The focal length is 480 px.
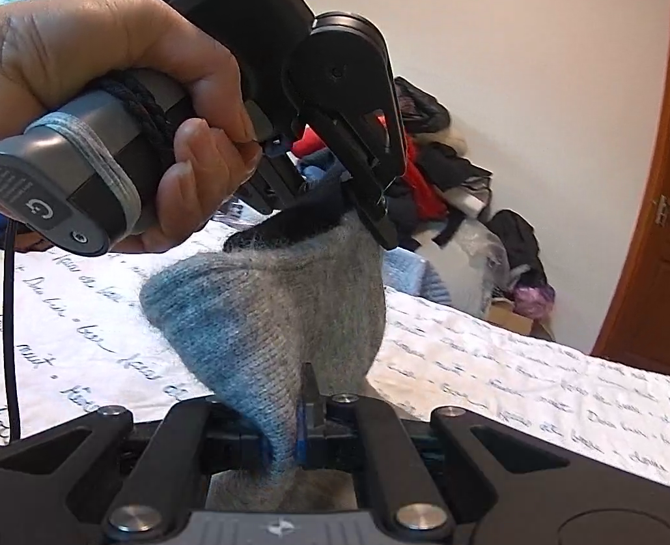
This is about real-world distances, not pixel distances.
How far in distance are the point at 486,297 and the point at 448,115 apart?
33.75 inches

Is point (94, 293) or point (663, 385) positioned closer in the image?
point (94, 293)

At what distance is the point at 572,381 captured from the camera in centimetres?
54.7

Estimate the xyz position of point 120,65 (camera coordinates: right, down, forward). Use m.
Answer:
(-0.064, -0.063, 0.128)

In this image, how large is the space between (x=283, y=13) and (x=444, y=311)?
58.7 centimetres

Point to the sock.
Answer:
[279,320]

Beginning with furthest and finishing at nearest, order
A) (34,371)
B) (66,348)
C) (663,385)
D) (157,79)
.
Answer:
(663,385) > (66,348) > (34,371) > (157,79)

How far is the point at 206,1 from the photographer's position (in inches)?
6.15

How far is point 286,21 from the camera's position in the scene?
0.562 ft

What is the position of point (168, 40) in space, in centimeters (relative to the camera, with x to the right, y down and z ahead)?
(-5.0, -7.2, 13.3)

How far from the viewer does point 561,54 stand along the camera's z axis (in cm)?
212.4

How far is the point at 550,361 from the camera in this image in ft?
1.974

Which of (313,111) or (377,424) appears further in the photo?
(313,111)

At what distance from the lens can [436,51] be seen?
2350 millimetres

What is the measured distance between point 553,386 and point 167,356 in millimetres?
423

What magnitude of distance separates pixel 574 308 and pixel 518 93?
43.77 inches

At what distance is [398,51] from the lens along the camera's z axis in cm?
241.8

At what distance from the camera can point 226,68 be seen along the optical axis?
146 millimetres
